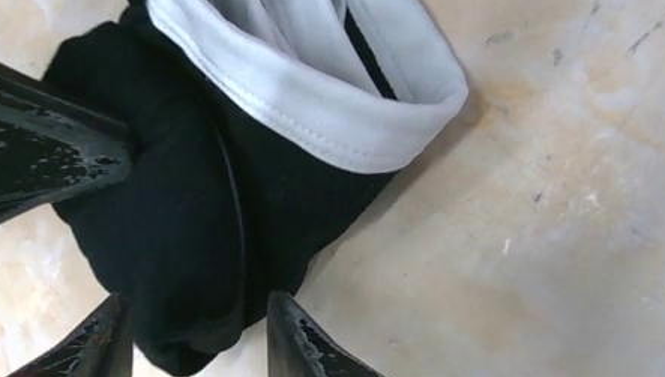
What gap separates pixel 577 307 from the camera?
147 millimetres

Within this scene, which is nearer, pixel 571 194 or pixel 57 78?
pixel 571 194

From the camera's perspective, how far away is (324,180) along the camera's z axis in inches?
6.19

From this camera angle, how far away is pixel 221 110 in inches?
6.47

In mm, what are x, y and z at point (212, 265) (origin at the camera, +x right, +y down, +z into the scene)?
(-29, 19, 155)

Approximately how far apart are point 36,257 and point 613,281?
0.617 feet

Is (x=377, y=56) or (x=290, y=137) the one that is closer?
(x=290, y=137)

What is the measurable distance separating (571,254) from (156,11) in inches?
4.23

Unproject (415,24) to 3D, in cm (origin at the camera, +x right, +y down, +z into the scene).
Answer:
(1.9, -4.0, 16.5)

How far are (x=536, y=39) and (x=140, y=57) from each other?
9.7 cm

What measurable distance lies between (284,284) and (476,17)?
0.08m

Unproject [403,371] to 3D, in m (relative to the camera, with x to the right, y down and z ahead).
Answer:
(0.017, 0.045, 0.164)

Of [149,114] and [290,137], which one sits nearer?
[290,137]

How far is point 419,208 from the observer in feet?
0.54

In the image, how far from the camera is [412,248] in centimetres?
16.4

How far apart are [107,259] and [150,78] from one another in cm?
5.1

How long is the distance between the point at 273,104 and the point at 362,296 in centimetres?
5.9

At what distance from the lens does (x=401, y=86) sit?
0.545ft

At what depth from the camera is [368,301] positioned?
0.553 ft

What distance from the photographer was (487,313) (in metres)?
0.16

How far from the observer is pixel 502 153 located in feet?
0.51
